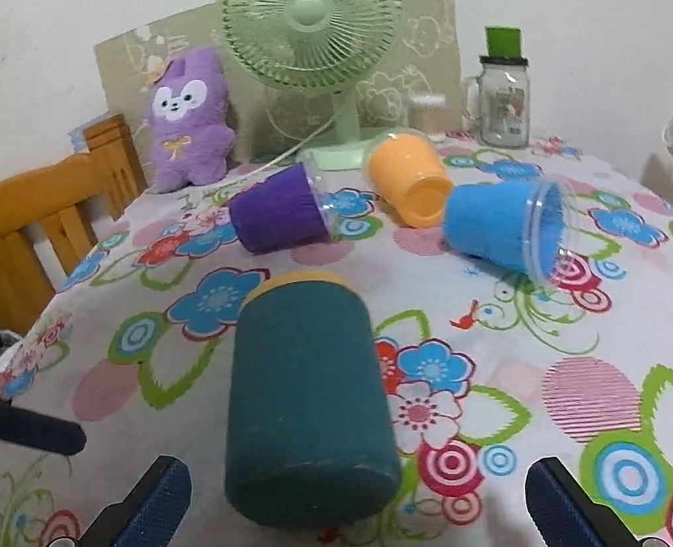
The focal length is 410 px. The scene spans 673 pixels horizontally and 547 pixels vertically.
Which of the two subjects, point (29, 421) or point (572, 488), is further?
point (29, 421)

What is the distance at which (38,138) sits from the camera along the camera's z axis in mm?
601

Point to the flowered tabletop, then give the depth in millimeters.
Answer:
(660, 395), 160 millimeters

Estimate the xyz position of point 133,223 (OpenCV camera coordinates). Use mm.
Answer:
(-275, -77, 507)

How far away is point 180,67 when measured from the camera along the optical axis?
1.829 feet

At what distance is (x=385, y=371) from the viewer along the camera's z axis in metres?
0.21

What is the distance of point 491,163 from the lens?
0.50 meters

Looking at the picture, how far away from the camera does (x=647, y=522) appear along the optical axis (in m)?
0.11

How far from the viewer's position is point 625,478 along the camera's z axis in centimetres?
12.8

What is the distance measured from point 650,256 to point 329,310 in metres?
0.29

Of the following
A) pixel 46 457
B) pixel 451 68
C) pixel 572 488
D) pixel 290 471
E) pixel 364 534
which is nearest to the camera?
pixel 572 488

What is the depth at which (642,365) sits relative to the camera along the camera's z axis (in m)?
0.18

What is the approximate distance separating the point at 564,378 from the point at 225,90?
0.58 meters

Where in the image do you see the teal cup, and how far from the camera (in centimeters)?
(309, 405), 13.0 centimeters

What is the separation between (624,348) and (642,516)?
0.11 meters

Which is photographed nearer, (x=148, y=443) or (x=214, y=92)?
(x=148, y=443)

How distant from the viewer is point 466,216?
0.27 m

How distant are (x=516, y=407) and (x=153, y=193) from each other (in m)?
0.62

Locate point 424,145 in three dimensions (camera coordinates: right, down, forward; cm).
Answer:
(7.9, -12.0, 36.1)
